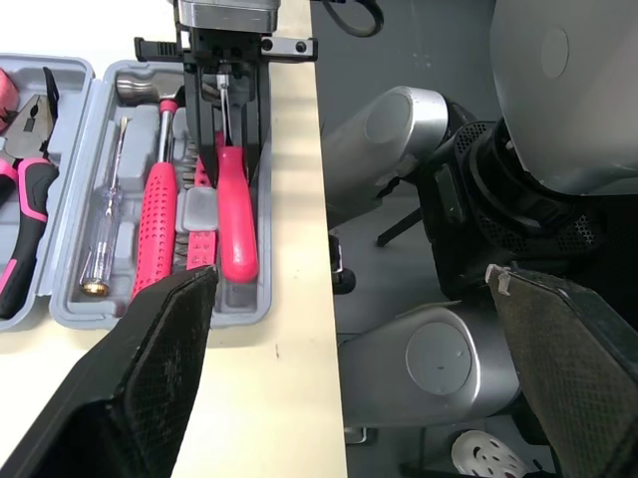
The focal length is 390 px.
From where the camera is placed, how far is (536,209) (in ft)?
1.068

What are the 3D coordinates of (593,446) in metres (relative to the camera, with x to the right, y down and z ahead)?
(0.045, 0.034, 0.064)

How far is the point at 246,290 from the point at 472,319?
17.3 cm

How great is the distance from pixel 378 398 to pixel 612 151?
0.828 feet

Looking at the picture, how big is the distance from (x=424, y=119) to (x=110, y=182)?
0.275 m

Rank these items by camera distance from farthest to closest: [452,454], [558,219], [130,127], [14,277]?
[452,454]
[558,219]
[130,127]
[14,277]

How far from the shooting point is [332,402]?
22.8cm

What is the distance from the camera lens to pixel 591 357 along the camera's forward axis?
0.065 metres

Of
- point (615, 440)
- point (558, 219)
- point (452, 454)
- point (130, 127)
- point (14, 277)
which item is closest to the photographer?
point (615, 440)

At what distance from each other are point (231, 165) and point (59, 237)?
10.8 centimetres

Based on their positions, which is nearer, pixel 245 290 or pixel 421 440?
pixel 245 290

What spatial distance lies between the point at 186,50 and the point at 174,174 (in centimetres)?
7.6

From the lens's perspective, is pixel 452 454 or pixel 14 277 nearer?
pixel 14 277

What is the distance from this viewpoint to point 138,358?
61 millimetres

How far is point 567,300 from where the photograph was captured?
7.3 centimetres

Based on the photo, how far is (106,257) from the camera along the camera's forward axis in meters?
0.231

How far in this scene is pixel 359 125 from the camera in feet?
1.435

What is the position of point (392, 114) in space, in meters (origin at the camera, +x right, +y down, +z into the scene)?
(0.072, -0.127, 0.397)

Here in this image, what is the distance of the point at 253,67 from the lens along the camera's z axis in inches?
9.04

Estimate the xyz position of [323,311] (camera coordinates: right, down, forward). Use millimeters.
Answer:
(1, 45, 249)

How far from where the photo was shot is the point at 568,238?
345mm

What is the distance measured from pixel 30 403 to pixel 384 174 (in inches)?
14.00

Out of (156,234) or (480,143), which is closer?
(156,234)
